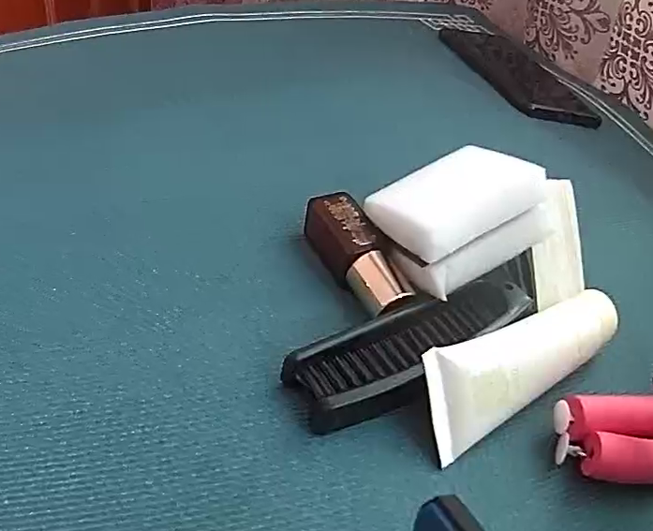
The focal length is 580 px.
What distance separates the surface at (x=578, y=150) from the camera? About 36.3 cm
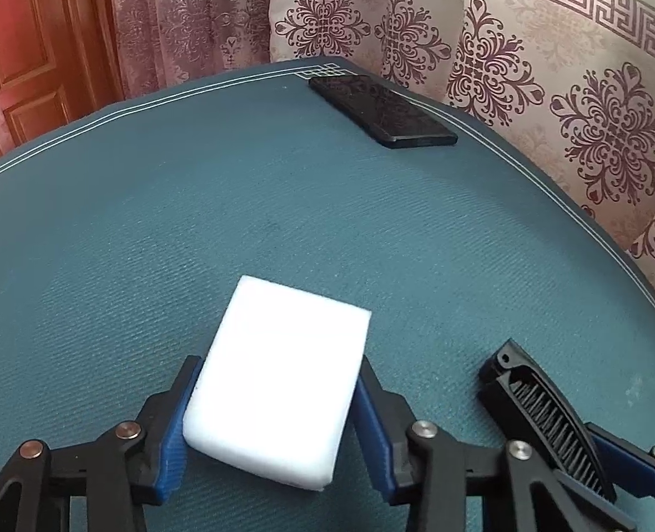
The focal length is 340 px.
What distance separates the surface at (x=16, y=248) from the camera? About 14.8 cm
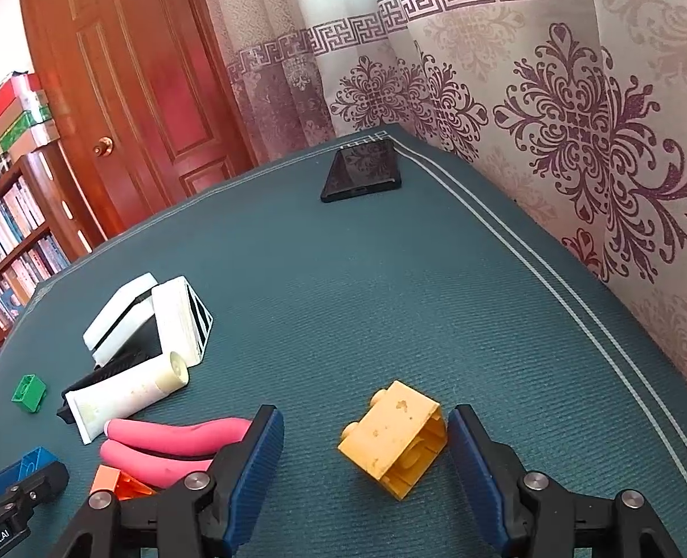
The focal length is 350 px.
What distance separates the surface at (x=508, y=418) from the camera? About 12.4 cm
